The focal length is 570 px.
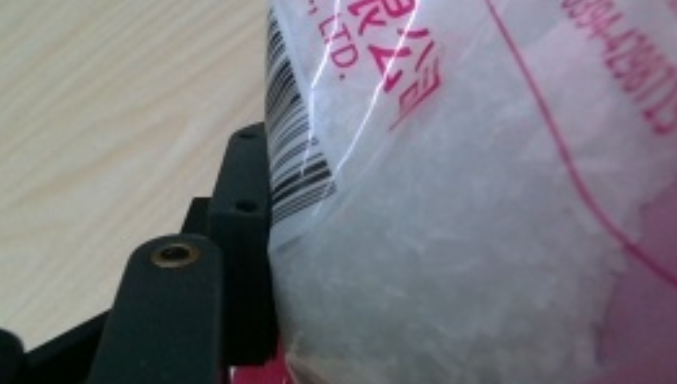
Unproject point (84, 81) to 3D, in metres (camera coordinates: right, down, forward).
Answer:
(-0.104, -0.045, 0.224)

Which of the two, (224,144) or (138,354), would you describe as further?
(224,144)

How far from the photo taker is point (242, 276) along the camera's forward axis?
8.2 cm

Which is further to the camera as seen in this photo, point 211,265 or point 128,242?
point 128,242

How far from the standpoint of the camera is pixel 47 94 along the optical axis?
0.732 ft

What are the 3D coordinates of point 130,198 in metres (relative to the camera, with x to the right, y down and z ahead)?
(-0.071, 0.002, 0.189)

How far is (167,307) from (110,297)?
4.65 inches

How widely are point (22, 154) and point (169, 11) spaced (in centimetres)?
8.7

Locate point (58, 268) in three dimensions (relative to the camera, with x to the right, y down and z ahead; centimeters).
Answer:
(-9.0, 2.5, 17.8)

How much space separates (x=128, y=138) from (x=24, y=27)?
0.099 meters

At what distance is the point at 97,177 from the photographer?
196 millimetres

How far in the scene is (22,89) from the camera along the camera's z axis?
227 millimetres

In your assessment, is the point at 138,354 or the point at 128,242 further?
the point at 128,242

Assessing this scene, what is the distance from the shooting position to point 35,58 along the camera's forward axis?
0.776 feet

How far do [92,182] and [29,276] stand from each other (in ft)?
0.122

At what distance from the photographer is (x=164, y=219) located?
183 millimetres

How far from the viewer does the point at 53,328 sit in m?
0.167

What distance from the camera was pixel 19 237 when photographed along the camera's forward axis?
0.186 meters

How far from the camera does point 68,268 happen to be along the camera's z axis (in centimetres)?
17.7

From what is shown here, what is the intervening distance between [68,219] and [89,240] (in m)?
0.013
